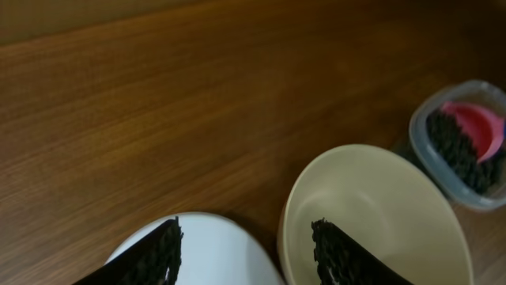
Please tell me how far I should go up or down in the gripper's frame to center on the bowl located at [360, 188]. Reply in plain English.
For the arm to point straight at the bowl located at [360, 188], its up/down shift in the gripper frame is 9.8 centimetres down.
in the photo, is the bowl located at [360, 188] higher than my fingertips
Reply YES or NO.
YES.
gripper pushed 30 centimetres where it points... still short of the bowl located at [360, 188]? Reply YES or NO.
NO.
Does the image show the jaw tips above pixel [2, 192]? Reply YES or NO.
NO.
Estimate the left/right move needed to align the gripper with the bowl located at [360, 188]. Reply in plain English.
11.9 centimetres to the right to line up with the bowl located at [360, 188].
